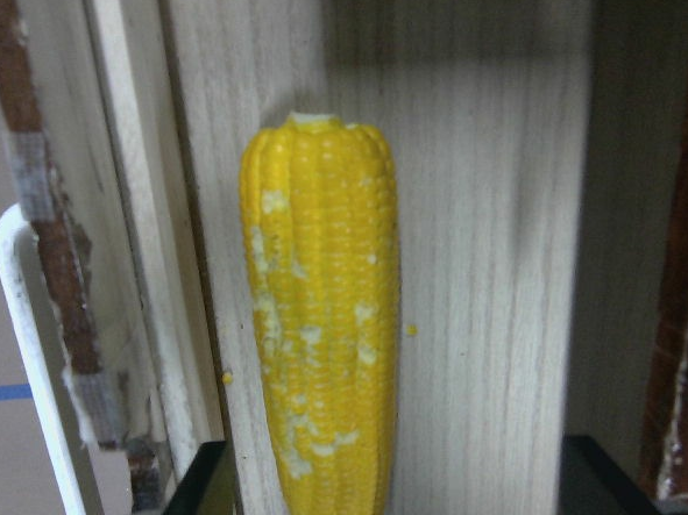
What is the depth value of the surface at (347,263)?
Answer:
Roughly 17.2 centimeters
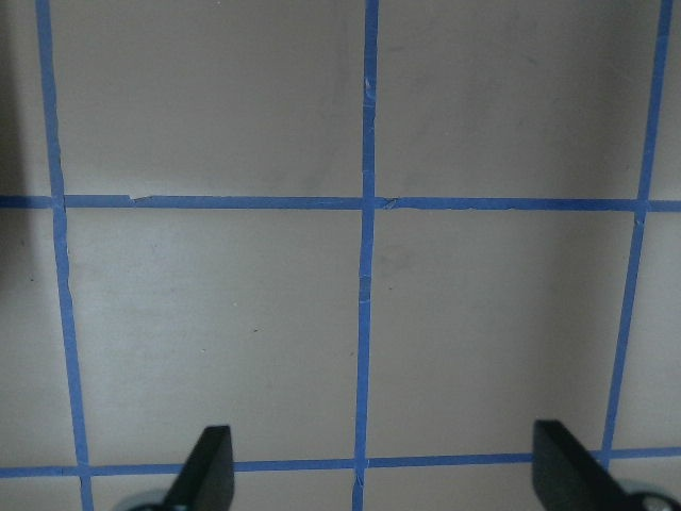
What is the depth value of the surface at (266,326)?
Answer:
Roughly 43.5 centimeters
